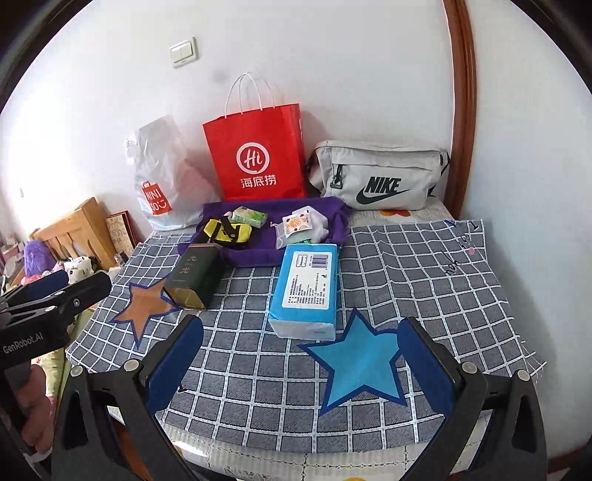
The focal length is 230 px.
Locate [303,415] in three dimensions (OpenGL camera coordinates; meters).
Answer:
(0.003, -0.207, -0.235)

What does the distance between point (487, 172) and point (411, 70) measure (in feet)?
1.18

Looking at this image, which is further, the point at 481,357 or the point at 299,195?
the point at 299,195

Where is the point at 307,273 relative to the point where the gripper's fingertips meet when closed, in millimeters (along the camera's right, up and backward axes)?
(10, 3, -219)

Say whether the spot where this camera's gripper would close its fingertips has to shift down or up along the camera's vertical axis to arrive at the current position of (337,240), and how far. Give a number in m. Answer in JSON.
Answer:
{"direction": "up", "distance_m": 0.058}

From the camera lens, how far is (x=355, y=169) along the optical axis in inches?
20.47

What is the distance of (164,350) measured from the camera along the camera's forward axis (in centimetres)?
7.4

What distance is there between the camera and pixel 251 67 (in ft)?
1.51

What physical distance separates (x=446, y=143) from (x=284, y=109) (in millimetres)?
510

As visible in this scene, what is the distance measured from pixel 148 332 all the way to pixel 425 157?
2.443 ft

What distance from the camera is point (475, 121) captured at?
0.44 meters

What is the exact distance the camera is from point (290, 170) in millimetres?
547

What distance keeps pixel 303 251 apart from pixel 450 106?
0.64 m

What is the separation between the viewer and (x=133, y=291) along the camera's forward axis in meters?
0.43

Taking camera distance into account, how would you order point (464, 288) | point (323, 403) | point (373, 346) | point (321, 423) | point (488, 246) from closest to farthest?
point (321, 423), point (323, 403), point (373, 346), point (464, 288), point (488, 246)

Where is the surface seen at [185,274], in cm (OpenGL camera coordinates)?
(-20.5, -4.1, -37.0)

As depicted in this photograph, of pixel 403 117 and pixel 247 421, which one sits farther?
pixel 403 117

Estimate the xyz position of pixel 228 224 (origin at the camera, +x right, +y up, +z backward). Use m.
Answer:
(-0.171, 0.065, -0.519)

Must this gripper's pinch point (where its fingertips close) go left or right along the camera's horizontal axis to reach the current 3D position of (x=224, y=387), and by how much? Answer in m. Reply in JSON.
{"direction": "left", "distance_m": 0.111}

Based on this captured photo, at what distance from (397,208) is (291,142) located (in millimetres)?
321

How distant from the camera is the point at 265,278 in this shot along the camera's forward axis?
430mm

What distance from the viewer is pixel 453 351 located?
0.858 ft

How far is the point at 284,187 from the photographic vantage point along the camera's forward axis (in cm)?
57.7

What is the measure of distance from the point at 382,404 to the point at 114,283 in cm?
64.7

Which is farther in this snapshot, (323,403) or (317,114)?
(317,114)

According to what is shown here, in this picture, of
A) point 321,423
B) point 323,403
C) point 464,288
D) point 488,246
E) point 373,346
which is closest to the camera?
point 321,423

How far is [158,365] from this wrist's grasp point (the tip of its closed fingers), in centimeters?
8.4
